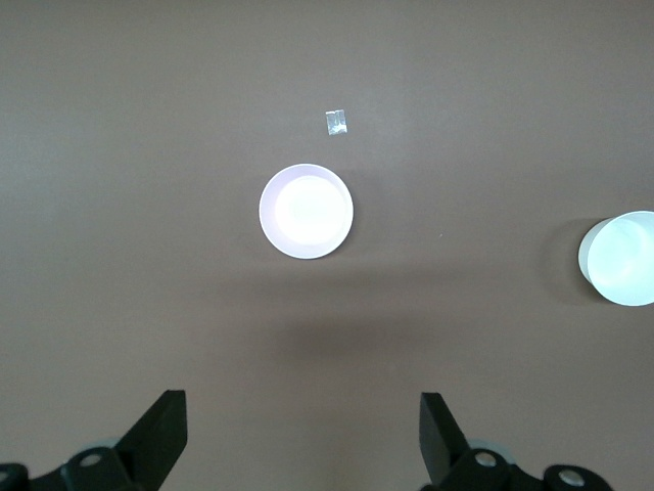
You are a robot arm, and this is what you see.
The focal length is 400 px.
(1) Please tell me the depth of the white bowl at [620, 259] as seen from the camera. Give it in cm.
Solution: 52.6 cm
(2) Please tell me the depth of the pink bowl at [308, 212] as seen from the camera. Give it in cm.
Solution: 53.9 cm
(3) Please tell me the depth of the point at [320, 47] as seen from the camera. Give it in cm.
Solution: 50.9 cm
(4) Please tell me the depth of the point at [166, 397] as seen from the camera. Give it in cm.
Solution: 14.1 cm
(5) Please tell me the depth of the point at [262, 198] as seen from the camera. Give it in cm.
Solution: 51.9 cm
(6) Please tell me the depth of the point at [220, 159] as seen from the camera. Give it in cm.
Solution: 53.9 cm
